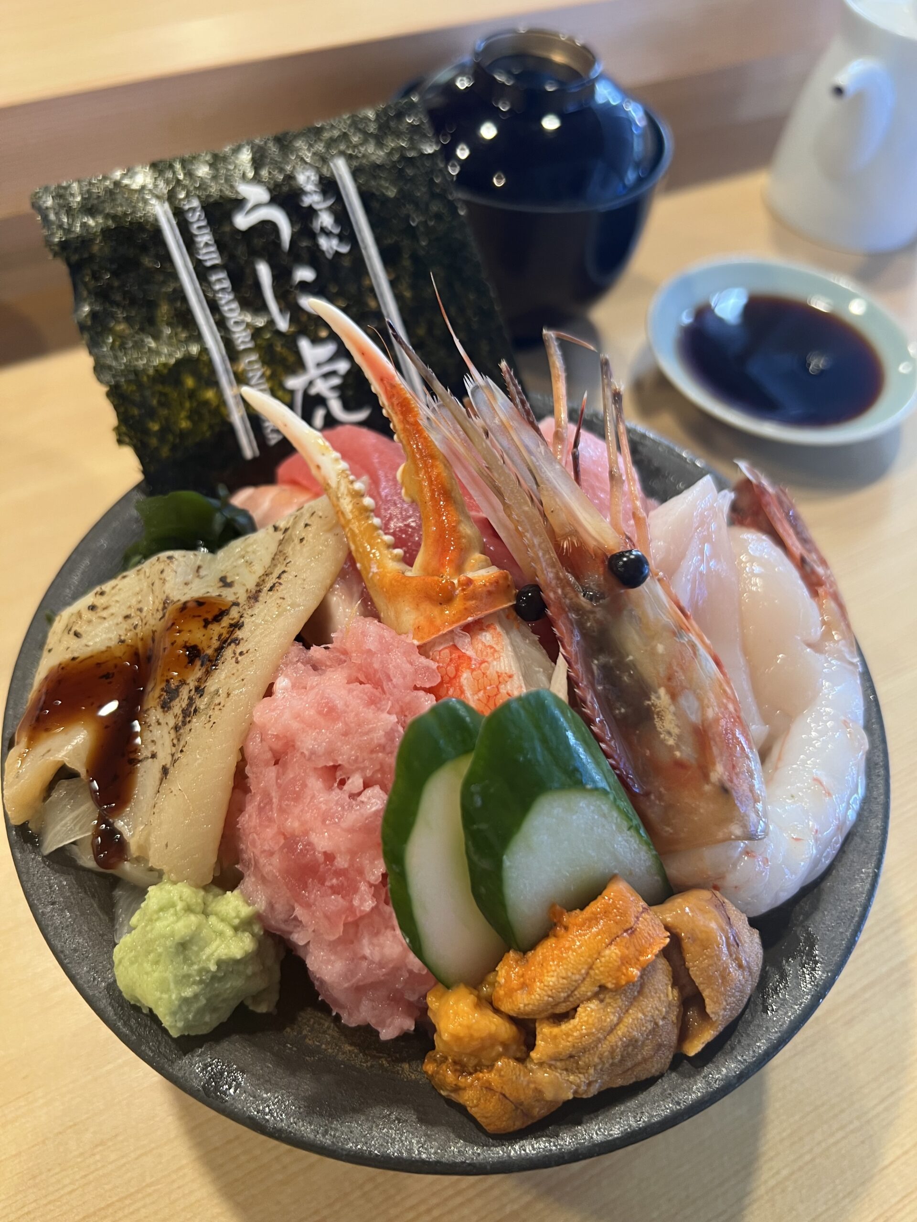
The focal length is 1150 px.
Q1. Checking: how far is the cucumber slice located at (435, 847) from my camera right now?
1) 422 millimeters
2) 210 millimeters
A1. 2

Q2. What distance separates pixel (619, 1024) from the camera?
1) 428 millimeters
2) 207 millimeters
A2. 2

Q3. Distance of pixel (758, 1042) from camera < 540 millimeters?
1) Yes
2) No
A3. 1

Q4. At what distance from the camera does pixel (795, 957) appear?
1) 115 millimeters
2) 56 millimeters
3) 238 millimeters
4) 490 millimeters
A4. 3

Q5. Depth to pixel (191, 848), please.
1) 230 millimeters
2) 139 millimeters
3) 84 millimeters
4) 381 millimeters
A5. 1

